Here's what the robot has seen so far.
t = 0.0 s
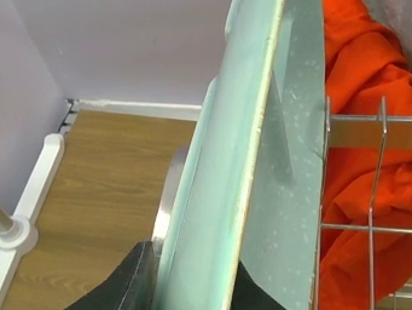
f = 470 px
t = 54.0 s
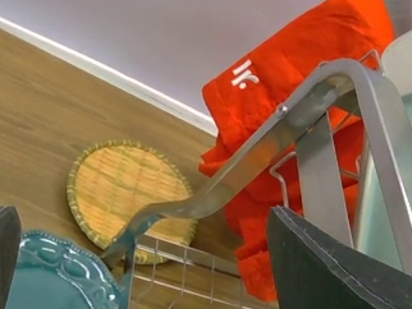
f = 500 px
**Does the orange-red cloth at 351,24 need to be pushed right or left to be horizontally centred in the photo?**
Left

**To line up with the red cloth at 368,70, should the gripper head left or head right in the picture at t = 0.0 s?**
Right

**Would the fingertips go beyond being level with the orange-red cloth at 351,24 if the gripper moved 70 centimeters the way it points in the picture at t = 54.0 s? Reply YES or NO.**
YES

